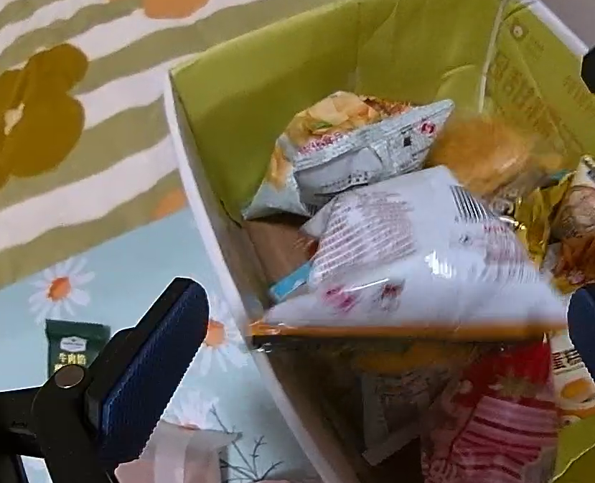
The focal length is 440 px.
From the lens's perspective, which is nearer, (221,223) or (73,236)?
(221,223)

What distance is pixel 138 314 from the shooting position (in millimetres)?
300

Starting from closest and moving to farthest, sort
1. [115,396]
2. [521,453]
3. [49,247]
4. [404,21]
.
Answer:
1. [115,396]
2. [521,453]
3. [404,21]
4. [49,247]

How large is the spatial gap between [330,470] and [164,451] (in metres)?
0.131

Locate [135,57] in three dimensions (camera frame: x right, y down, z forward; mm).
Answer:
(-265, -270, 617)

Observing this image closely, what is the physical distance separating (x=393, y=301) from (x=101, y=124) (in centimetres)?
55.9

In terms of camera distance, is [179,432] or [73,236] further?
[73,236]

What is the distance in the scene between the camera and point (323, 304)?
5.94 inches

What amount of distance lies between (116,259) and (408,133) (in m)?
0.235

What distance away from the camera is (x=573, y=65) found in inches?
8.88

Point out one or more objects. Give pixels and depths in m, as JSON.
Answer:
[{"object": "pale pink pack", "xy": [175, 475], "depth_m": 0.229}, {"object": "pink striped pack", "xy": [491, 446], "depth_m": 0.155}, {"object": "small dark green sachet", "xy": [76, 342], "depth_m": 0.283}, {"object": "white pouch", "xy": [426, 256], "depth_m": 0.152}]

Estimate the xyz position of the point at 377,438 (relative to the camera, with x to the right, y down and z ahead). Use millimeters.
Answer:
(38, 110, 225)

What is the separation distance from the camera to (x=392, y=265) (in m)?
0.152

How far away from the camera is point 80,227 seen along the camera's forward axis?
51.5 cm

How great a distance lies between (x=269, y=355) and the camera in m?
0.166

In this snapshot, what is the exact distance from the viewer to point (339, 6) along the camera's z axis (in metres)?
0.234

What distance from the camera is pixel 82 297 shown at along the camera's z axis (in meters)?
0.306

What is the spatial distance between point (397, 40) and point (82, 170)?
0.458 metres
